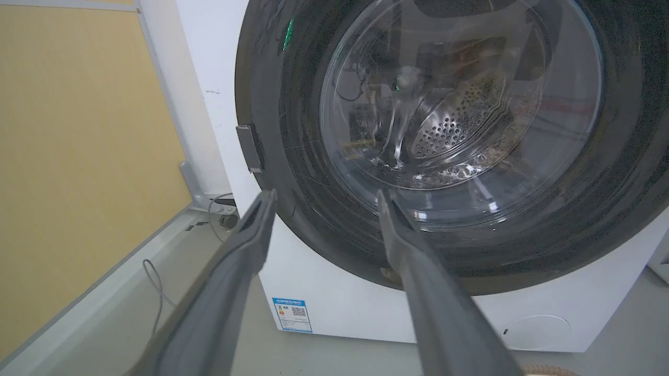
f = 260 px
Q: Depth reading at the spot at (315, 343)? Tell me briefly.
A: Its depth is about 547 millimetres.
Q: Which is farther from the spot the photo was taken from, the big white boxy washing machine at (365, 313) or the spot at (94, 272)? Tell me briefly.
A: The spot at (94, 272), it's more distant.
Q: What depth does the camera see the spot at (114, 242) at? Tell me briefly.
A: The spot at (114, 242) sits about 732 millimetres away.
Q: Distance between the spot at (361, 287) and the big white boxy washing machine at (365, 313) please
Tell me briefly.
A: Just about 71 millimetres.
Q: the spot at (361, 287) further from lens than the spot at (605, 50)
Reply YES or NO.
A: YES.
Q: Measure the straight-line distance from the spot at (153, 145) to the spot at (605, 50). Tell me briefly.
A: The distance is about 1074 millimetres.
